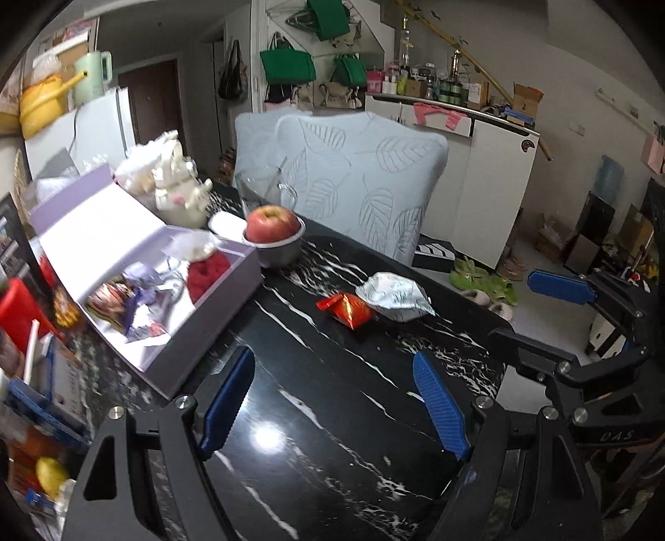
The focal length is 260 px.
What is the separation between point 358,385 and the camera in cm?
24.8

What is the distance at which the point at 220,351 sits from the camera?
0.27 m

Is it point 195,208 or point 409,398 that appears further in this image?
point 195,208

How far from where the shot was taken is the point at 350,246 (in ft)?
1.43

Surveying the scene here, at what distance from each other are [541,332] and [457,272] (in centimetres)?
68.2

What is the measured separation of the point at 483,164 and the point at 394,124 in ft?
3.45

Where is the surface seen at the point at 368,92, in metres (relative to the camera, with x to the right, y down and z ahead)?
(0.258, -1.317, 1.410)

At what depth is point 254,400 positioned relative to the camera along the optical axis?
232 millimetres

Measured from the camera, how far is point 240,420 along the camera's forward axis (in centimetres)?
21.4

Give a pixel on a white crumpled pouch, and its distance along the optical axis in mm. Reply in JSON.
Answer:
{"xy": [395, 295], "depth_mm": 268}

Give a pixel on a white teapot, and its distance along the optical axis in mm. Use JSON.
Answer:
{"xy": [179, 195], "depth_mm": 395}

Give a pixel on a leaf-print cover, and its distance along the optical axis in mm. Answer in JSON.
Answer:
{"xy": [361, 187], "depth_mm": 540}

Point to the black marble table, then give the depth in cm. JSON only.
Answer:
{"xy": [315, 416], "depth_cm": 22.2}

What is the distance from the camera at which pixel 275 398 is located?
0.773ft

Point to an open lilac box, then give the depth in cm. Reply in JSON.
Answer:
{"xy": [195, 320], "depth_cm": 24.9}

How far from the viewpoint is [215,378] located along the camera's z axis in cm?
8.7

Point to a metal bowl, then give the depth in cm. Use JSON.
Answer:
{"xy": [282, 254], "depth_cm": 36.1}

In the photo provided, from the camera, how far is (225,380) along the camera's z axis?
0.09m

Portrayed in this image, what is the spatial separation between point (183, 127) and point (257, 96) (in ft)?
7.21

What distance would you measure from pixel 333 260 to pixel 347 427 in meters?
0.26

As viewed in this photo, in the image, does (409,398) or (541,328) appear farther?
(541,328)

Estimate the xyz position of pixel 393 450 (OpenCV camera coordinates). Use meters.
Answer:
(0.058, 0.156, 0.194)
